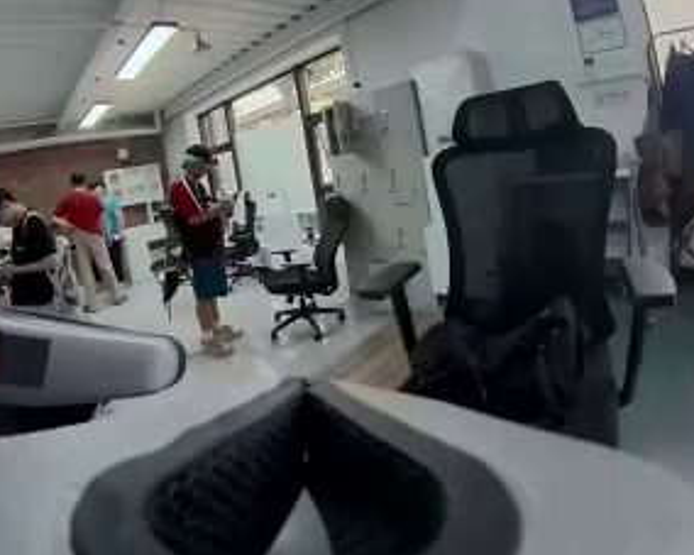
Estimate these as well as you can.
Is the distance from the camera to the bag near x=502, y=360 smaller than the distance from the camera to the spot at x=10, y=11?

yes

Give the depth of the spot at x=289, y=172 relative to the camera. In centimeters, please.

roughly 434.5 centimeters

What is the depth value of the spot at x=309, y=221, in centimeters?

roughly 433.9 centimeters

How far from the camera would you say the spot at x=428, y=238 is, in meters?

roughly 2.705 meters

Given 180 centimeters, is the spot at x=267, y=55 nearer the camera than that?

no

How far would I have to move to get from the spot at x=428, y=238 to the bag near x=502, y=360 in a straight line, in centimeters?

roughly 193.2 centimeters

